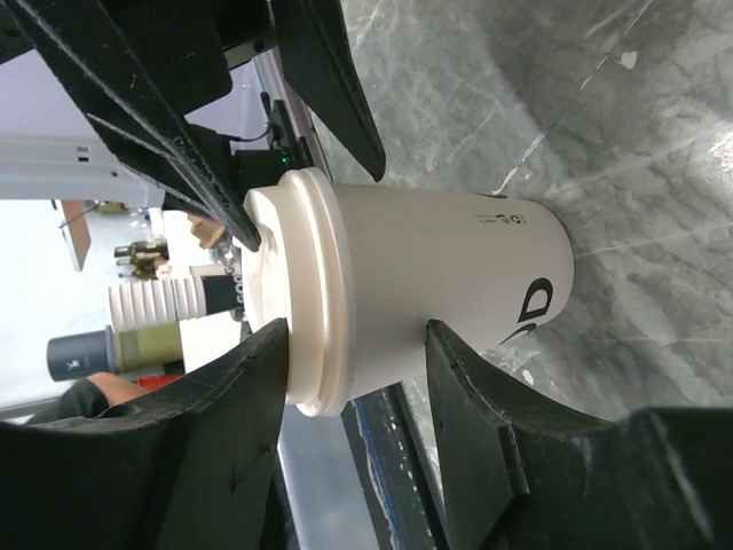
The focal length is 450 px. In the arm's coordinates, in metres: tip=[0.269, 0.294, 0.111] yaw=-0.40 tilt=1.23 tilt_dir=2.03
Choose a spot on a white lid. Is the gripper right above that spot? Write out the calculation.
White lid: at (296, 280)
Going straight down, the gripper lands at: (530, 302)
Error right in the picture ≈ 0.007 m (as if seen from straight overhead; perspective puts the point's pixel left of the landing spot)
Error up in the picture ≈ 0.020 m
Picture right, in the arm's axes = (cos(yaw), sin(yaw)) = (cos(-0.40), sin(-0.40)) = (0.921, -0.389)
Picture up, in the arm's axes = (-sin(yaw), cos(yaw)) = (0.389, 0.921)
Move = error right × picture right + error up × picture up = 0.007 × (0.921, -0.389) + 0.020 × (0.389, 0.921) = (0.014, 0.016) m
Goal = tip + move = (0.269, 0.294) + (0.014, 0.016) = (0.283, 0.310) m
Length of the move = √(0.014² + 0.016²) = 0.021 m
Lined up (within 0.02 m)? 0.021 ≥ 0.02, so no
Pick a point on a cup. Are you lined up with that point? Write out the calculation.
Cup: at (360, 264)
Going straight down, the gripper lands at: (530, 302)
Error right in the picture ≈ 0.010 m (as if seen from straight overhead; perspective puts the point's pixel left of the landing spot)
Error up in the picture ≈ 0.024 m
Picture right, in the arm's axes = (cos(yaw), sin(yaw)) = (cos(-0.40), sin(-0.40)) = (0.921, -0.389)
Picture up, in the arm's axes = (-sin(yaw), cos(yaw)) = (0.389, 0.921)
Move = error right × picture right + error up × picture up = 0.010 × (0.921, -0.389) + 0.024 × (0.389, 0.921) = (0.019, 0.018) m
Goal = tip + move = (0.269, 0.294) + (0.019, 0.018) = (0.288, 0.312) m
Length of the move = √(0.019² + 0.018²) = 0.026 m
Lined up (within 0.02 m)? 0.026 ≥ 0.02, so no
